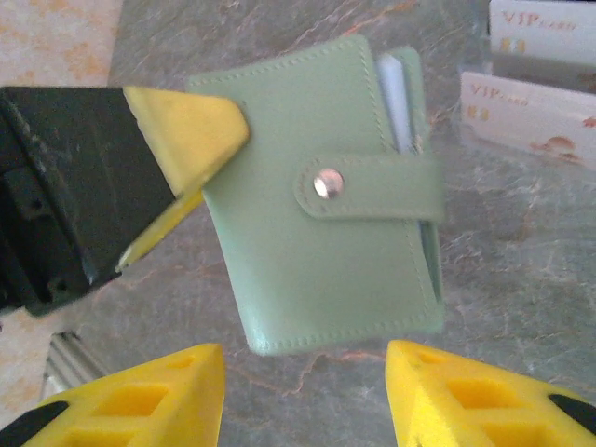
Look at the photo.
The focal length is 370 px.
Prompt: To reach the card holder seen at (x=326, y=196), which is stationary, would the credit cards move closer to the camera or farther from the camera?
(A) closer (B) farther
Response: A

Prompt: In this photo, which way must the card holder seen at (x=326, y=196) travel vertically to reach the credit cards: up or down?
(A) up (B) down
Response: A

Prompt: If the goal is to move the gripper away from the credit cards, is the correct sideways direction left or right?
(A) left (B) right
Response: A

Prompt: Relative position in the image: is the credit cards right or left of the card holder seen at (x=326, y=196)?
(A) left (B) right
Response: B

